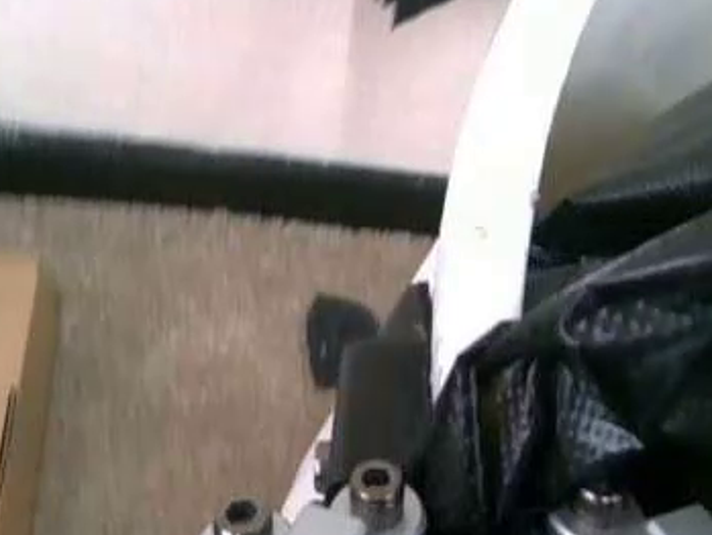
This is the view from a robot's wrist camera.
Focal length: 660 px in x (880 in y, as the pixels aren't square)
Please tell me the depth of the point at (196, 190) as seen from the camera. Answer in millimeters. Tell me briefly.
Roughly 500 mm.
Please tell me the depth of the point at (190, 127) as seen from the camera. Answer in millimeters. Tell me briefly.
Roughly 467 mm.
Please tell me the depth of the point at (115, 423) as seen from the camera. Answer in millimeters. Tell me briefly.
Roughly 443 mm.
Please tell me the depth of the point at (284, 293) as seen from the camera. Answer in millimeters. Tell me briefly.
Roughly 505 mm.
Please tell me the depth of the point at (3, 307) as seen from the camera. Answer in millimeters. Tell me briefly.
Roughly 404 mm.
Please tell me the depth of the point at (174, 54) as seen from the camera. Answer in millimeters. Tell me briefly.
Roughly 422 mm.
